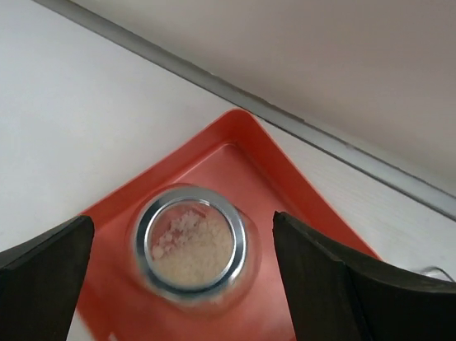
[request] Compute the distance along the gripper's forward axis from the finger tips to the red tray near <233, 159>. Report lengths in m. Roughly is fine.
[reply] 0.14
[request] does the gripper need to shift left to line up with the red tray near <233, 159>
Answer yes or no.
[reply] No.
